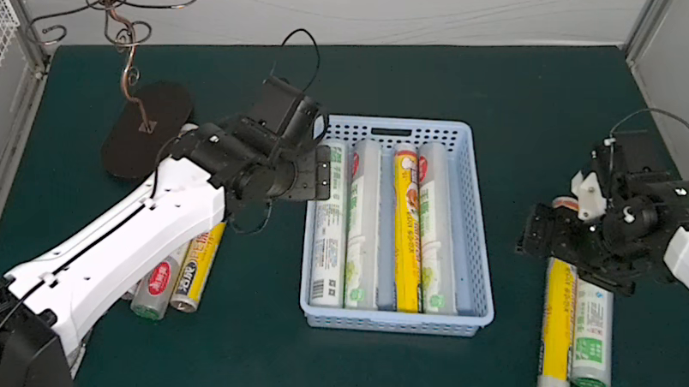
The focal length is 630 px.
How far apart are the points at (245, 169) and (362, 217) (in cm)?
42.2
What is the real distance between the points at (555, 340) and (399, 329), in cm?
20.8
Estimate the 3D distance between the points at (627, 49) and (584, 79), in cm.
13.5
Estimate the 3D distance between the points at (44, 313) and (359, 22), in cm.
90.4
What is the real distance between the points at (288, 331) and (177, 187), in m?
0.436
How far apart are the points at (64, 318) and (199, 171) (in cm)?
16.3
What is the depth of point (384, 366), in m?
0.856
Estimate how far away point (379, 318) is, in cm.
85.4
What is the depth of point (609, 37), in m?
1.281
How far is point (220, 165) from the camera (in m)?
0.566
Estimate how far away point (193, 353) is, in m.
0.881
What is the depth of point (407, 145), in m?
1.052
